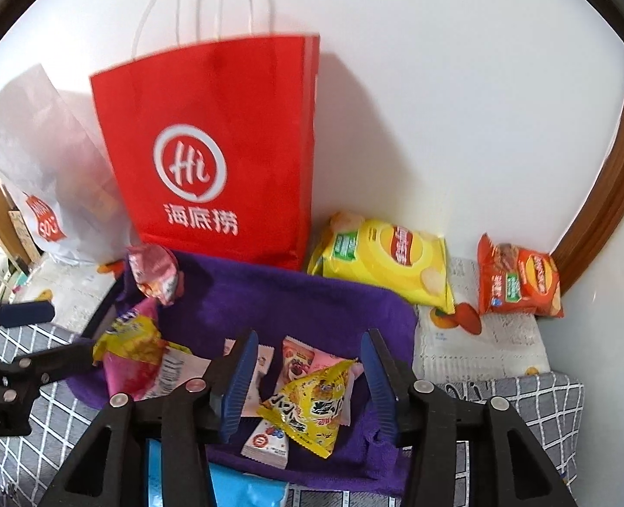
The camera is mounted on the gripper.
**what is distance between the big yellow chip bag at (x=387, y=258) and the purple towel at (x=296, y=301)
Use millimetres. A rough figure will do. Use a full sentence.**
The distance separating the big yellow chip bag at (x=387, y=258) and the purple towel at (x=296, y=301) is roughly 119 millimeters.

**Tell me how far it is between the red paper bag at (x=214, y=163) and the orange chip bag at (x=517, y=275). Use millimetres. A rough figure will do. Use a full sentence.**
Taking depth into account, the red paper bag at (x=214, y=163) and the orange chip bag at (x=517, y=275) are 412 millimeters apart.

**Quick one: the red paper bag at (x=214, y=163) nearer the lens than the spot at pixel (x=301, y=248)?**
yes

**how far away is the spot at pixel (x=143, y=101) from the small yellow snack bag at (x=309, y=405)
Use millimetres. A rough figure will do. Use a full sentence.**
As the crow flies, the small yellow snack bag at (x=309, y=405) to the spot at pixel (x=143, y=101) is 283 millimeters.

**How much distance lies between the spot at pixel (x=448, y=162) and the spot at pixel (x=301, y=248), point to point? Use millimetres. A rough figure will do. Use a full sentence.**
Measured in 3D, the distance from the spot at pixel (x=448, y=162) to the spot at pixel (x=301, y=248) is 214 millimeters.

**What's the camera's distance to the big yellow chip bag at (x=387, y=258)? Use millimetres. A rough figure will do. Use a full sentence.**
The z-distance from the camera to the big yellow chip bag at (x=387, y=258) is 311 millimeters.

